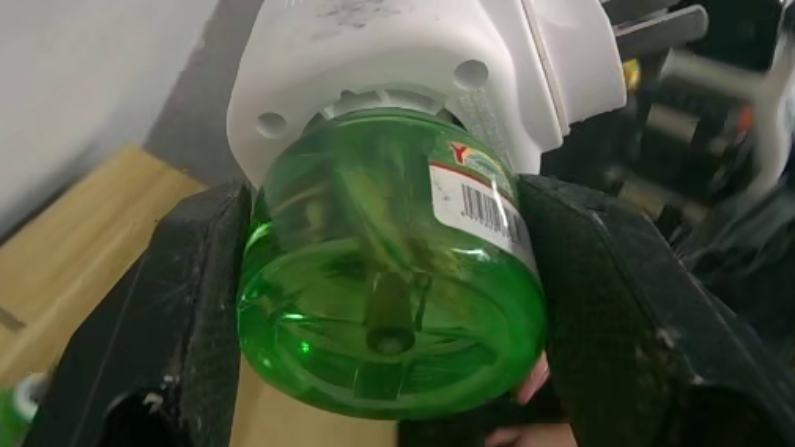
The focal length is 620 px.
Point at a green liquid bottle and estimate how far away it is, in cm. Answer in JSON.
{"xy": [391, 299], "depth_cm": 7.8}
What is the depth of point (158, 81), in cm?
62.2
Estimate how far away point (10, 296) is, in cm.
35.8
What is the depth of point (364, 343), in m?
0.084
